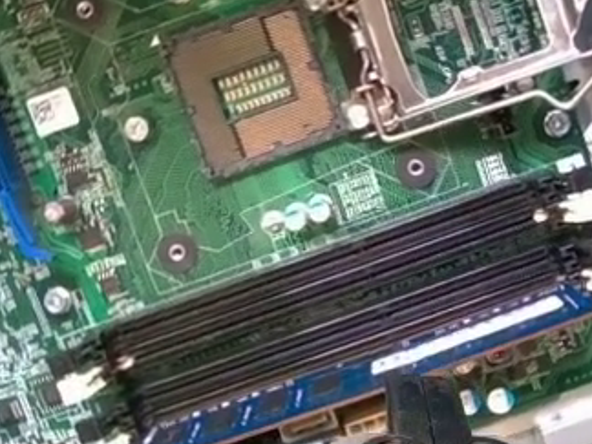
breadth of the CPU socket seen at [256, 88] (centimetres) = 3.9
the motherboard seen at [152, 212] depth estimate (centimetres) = 21.2
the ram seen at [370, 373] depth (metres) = 0.195
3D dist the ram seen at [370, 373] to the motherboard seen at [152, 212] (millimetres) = 79
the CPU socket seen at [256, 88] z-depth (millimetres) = 208
